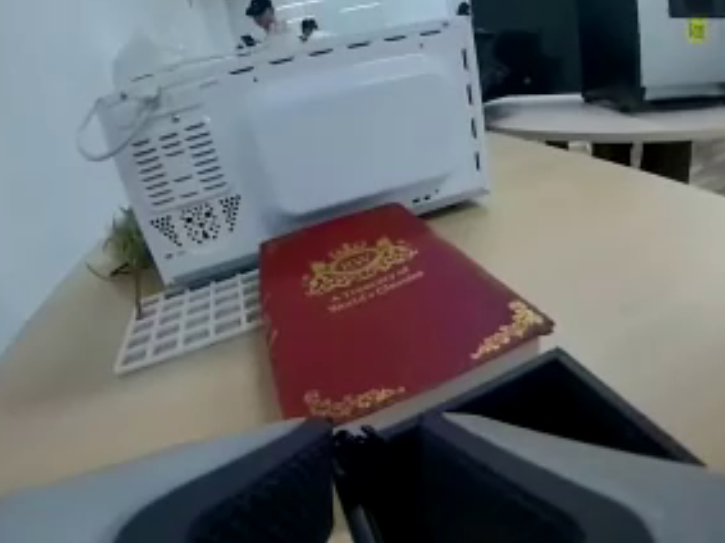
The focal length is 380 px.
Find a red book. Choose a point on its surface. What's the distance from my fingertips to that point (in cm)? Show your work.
Where the fingertips would meet: at (399, 407), depth ≈ 11.0 cm
Red book: at (390, 313), depth ≈ 28.4 cm
Ahead = object depth - fingertip depth = 28.4 - 11.0 = 17.4 cm
Right of the fingertips ≈ 0.5 cm
Down from the fingertips ≈ 0.9 cm
Distance = √(ahead² + right² + down²) = √(17.4² + 0.5² + 0.9²) = 17.4 cm
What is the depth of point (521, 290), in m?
0.359
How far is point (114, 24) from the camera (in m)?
1.443
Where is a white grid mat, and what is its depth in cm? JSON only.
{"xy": [193, 318], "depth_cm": 41.2}
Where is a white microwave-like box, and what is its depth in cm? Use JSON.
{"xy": [326, 134], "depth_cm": 42.1}
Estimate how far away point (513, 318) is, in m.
0.247
